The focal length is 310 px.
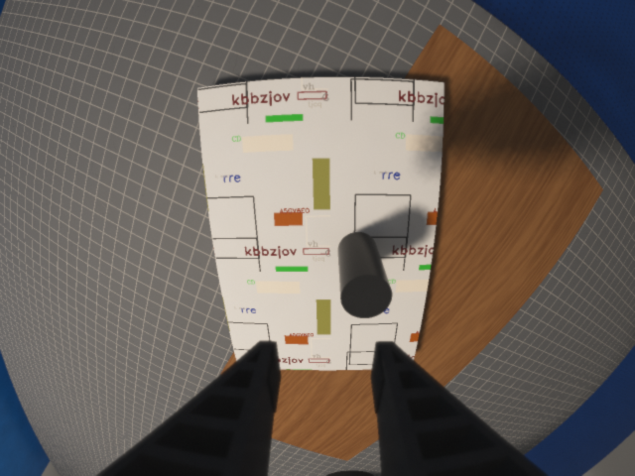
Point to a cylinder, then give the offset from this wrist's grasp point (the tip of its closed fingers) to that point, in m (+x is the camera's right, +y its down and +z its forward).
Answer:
(362, 277), offset (0.021, -0.018, 0.070)

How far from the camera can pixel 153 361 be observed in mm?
312

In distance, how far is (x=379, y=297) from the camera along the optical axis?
0.168 metres

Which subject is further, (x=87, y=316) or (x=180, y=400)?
(x=180, y=400)

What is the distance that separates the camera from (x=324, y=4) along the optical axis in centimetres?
17.9

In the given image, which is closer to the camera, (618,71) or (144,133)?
(144,133)

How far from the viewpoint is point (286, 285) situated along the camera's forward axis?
24.0 centimetres

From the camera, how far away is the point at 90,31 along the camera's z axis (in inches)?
7.10

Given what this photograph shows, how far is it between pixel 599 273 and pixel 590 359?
16.0 centimetres

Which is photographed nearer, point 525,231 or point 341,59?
point 341,59

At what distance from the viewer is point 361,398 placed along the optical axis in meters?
0.315

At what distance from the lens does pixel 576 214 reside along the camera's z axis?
0.227 meters

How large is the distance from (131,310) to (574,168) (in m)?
0.457

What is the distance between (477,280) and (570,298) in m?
0.139

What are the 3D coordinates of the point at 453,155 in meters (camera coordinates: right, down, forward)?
(0.103, -0.063, 0.216)

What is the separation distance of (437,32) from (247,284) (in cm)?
24.1

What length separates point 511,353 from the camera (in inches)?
11.46

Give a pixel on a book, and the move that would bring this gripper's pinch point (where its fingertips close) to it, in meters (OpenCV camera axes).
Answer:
(314, 195), offset (-0.005, -0.067, 0.119)

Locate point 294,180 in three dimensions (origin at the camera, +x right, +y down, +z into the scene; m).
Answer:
(-0.016, -0.039, 0.209)
